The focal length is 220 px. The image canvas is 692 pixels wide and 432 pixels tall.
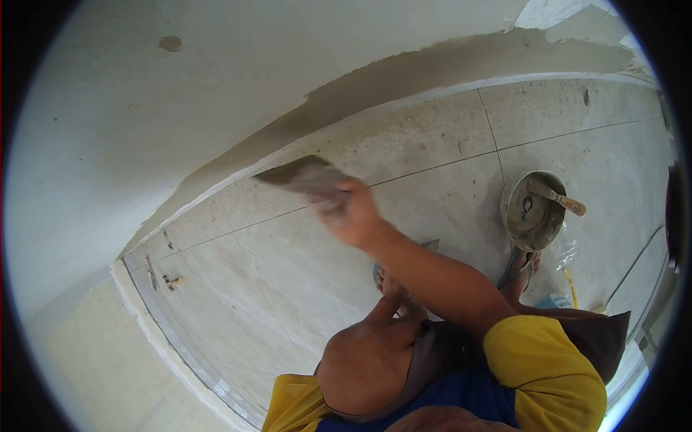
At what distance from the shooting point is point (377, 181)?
1.661 feet

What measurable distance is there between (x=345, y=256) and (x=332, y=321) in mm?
256

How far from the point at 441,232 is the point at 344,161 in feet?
0.94

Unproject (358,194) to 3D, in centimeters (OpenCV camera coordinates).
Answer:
(1.8, -3.4, 34.0)

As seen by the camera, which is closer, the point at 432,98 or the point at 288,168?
the point at 288,168

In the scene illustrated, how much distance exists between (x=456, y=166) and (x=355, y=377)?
44.9 centimetres

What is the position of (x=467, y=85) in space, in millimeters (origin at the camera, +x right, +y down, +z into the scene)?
(246, -266, 341)

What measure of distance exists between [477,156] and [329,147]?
0.35 metres

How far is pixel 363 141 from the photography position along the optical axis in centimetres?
48.7

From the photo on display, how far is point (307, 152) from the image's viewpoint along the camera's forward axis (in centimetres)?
53.0

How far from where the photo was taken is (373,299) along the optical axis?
1.961 feet

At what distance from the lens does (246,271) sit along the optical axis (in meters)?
0.72

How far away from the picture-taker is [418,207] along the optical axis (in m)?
0.50

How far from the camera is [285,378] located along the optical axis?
11.38 inches

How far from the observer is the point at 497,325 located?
20.8 centimetres

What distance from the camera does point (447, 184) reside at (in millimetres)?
463

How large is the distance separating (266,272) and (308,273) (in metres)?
0.17

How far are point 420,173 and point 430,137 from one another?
8.6 cm

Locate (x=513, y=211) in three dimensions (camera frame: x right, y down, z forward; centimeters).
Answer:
(40.1, -1.4, 42.2)
